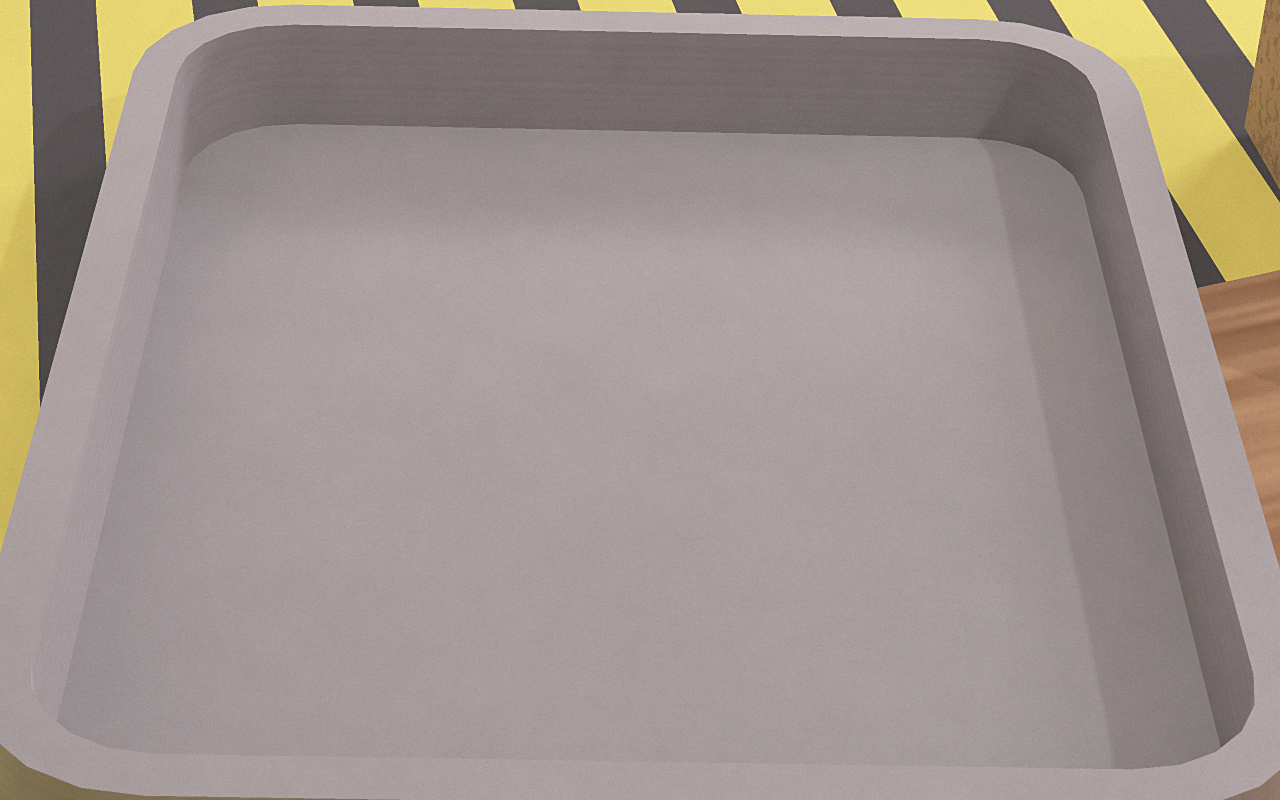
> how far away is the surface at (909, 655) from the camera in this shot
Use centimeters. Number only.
40.8
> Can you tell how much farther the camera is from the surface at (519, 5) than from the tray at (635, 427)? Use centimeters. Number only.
11.8
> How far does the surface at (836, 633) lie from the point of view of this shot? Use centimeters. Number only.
41.1
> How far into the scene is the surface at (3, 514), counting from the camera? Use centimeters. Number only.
43.3
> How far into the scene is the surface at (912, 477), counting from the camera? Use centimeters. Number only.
44.2
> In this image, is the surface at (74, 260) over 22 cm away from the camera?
Yes.
